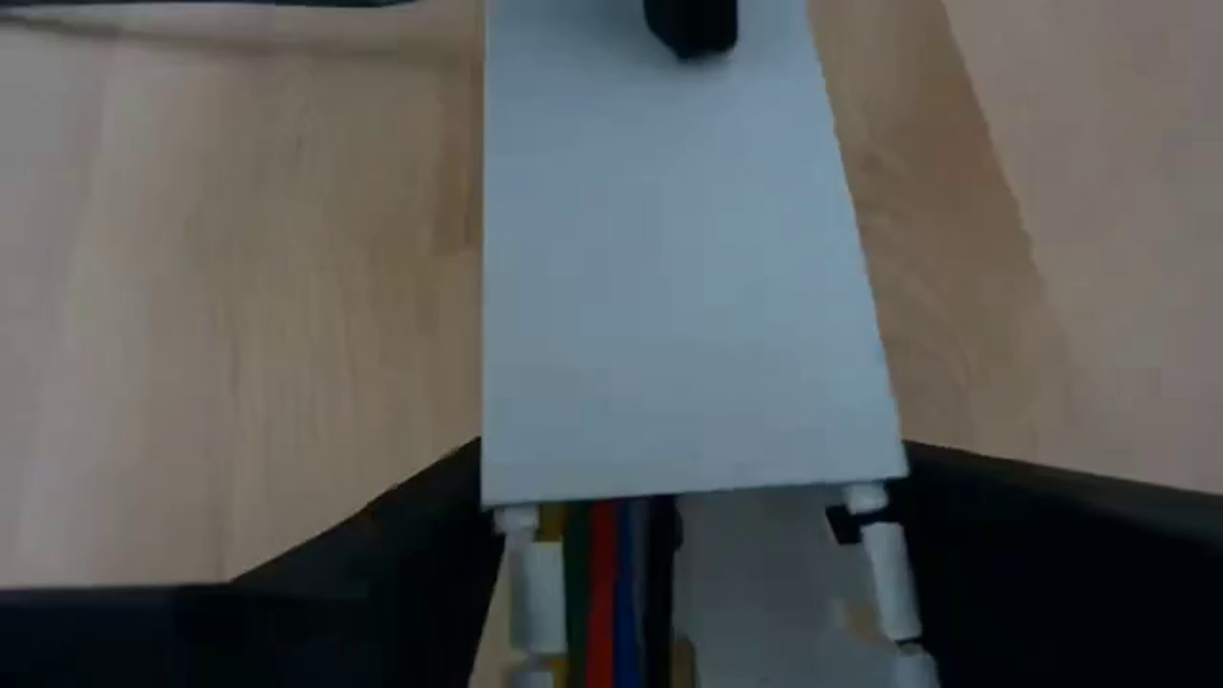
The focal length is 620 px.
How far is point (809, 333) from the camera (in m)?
0.086
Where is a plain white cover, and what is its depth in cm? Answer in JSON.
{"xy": [685, 371], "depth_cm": 8.4}
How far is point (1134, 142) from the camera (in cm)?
14.0
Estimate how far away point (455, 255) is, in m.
0.139
